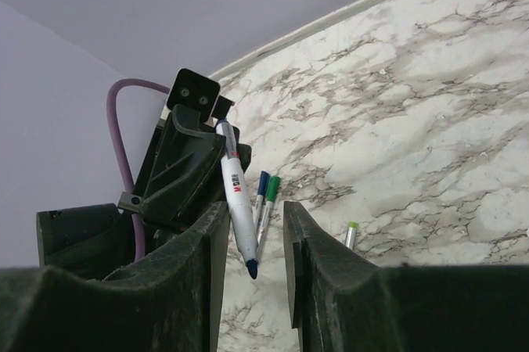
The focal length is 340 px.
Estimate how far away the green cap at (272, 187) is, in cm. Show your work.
Physical span ≈ 3.9 cm
Edge pixels: (269, 200), (276, 176)
Span in the image = √((276 − 269)² + (200 − 176)²) = 25 px
Distance from the camera = focal length × physical span ÷ span in the image = 340 × 3.9 ÷ 25 = 53.0 cm
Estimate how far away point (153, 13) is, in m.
0.689
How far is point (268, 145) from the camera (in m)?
0.586
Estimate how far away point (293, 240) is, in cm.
10.0
